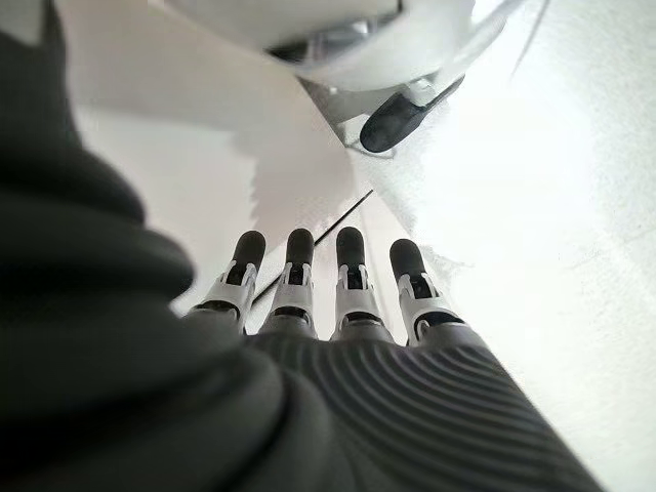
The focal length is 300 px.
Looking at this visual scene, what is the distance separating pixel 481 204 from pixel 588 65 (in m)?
0.226

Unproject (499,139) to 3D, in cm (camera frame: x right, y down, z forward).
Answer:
(31.0, -16.9, 47.2)

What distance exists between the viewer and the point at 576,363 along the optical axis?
0.524m

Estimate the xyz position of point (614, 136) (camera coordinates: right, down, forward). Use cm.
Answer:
(44.4, -15.8, 41.7)

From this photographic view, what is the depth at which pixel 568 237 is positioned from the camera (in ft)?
1.570

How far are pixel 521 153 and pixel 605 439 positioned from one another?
0.557 metres

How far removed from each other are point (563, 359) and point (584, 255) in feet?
0.631

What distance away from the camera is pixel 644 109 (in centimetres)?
39.2

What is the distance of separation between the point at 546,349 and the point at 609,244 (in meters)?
0.203

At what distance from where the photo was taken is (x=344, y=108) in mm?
533

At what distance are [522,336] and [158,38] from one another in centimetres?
67.5

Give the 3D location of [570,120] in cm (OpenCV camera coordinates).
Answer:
(38.9, -18.5, 43.1)

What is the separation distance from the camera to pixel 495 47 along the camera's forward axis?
0.437m

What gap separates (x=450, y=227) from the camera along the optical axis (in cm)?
53.4

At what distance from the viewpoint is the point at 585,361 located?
51.9 centimetres

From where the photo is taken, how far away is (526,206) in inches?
19.17

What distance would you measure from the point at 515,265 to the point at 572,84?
279 mm

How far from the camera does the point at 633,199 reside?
0.430m
